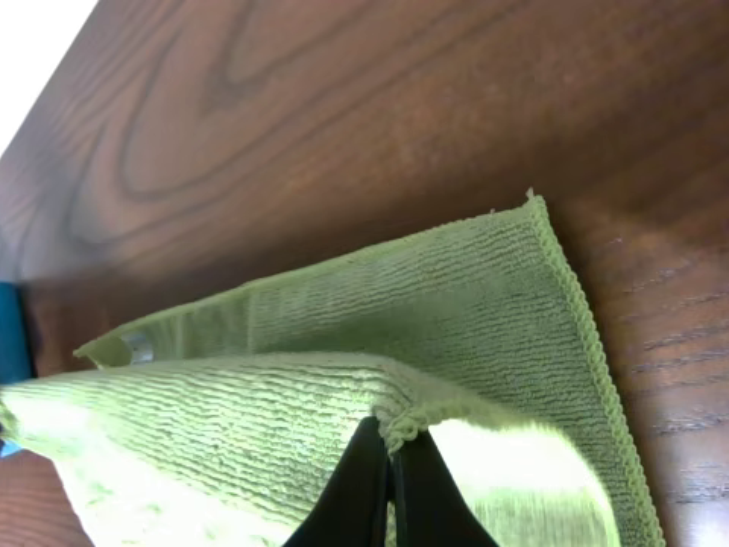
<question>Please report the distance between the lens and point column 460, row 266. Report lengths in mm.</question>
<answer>The camera is 153 millimetres from point column 460, row 266.</answer>
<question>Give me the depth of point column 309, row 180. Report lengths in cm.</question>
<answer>It's 20.1 centimetres away.</answer>
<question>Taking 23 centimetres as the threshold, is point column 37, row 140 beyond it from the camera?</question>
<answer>Yes.</answer>
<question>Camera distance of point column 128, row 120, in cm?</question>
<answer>The camera is 28.6 centimetres from point column 128, row 120.</answer>
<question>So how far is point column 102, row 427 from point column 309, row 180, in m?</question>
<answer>Best guess: 0.125 metres.</answer>
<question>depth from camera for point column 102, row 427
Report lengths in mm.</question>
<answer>Around 193 millimetres.</answer>
